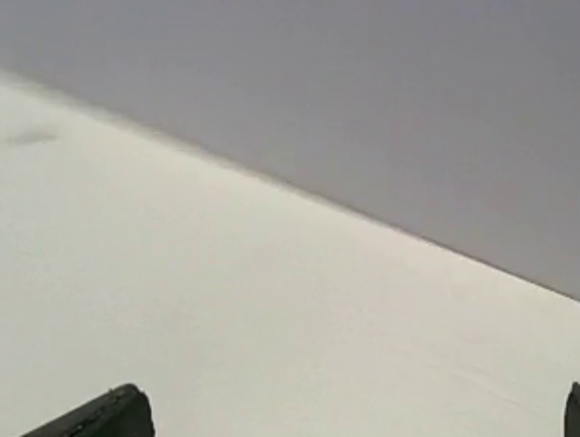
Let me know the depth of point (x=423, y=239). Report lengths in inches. 27.3 in
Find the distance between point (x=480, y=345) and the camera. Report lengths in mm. 614 mm
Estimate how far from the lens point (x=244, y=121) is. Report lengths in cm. 73.5 cm
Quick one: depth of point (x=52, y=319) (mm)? 659 mm
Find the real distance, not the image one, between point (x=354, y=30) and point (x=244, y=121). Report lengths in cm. 17.7 cm
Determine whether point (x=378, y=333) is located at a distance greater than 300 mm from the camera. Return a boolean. True
